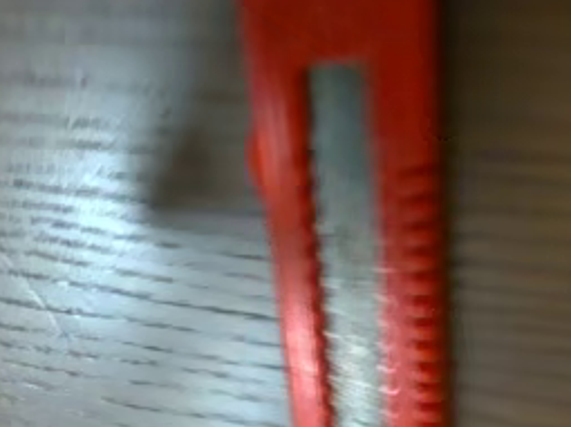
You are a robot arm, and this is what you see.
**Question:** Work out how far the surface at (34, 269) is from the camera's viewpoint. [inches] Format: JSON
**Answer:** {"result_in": 5.2}

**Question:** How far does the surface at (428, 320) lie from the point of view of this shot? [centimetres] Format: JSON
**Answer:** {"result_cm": 11.2}

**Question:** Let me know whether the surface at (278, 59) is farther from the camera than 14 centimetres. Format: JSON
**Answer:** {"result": false}

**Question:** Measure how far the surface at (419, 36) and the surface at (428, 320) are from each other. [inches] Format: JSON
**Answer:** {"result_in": 1.7}

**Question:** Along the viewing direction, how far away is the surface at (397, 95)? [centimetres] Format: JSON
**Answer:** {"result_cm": 9.7}

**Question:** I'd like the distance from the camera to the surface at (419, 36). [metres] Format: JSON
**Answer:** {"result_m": 0.094}

